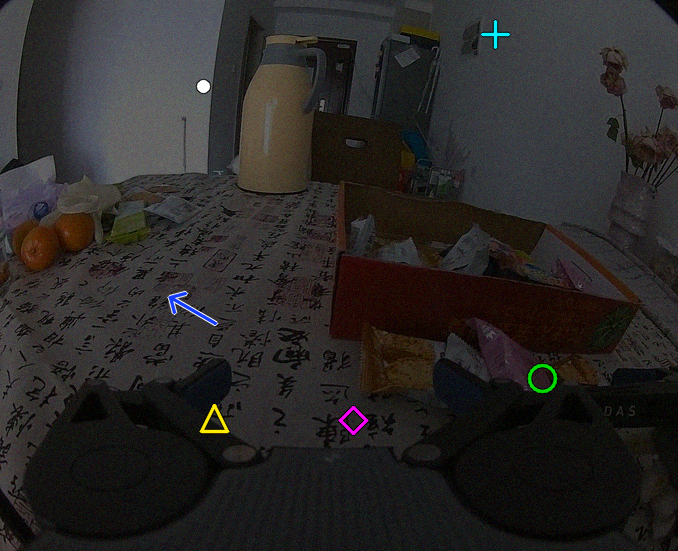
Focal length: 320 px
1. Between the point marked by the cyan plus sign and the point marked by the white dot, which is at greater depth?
Between the point marked by the cyan plus sign and the point marked by the white dot, the one lying at greater depth is the point marked by the white dot.
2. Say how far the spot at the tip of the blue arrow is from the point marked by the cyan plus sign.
Going straight from the spot at the tip of the blue arrow to the point marked by the cyan plus sign covers 88.6 in.
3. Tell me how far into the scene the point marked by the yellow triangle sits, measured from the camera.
The camera is separated from the point marked by the yellow triangle by 6.2 in.
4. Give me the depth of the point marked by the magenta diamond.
The point marked by the magenta diamond appears at a camera distance of 6.8 in.
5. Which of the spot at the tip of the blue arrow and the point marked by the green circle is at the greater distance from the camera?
Out of the spot at the tip of the blue arrow and the point marked by the green circle, the one further from the camera is the spot at the tip of the blue arrow.
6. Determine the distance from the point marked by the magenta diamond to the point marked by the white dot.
Measured in 3D, the distance from the point marked by the magenta diamond to the point marked by the white dot is 111.4 in.
